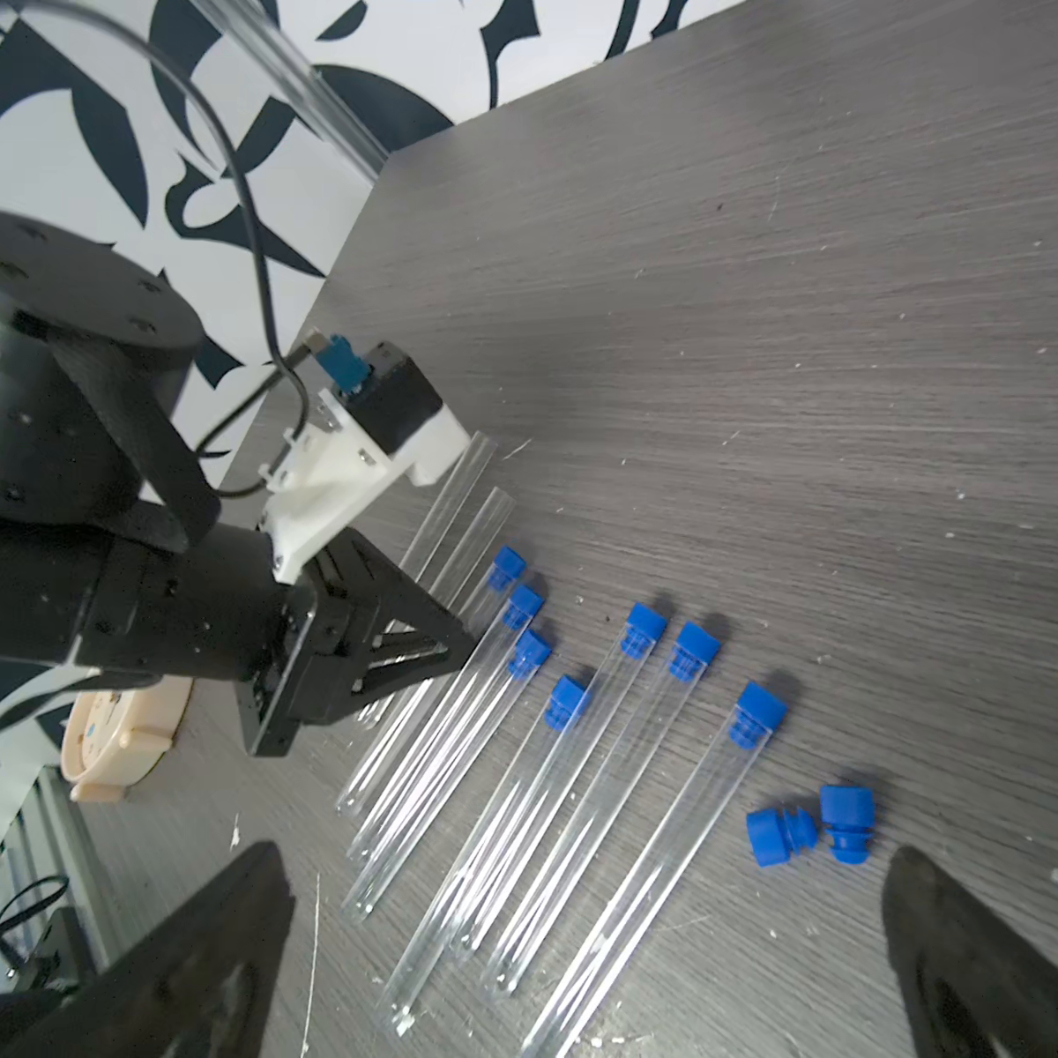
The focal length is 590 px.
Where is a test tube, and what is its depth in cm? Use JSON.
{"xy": [629, 755], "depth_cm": 25.0}
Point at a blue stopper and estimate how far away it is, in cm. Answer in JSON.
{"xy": [847, 802], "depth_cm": 18.5}
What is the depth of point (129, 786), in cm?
47.6
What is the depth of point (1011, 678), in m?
0.183
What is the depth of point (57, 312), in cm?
14.0
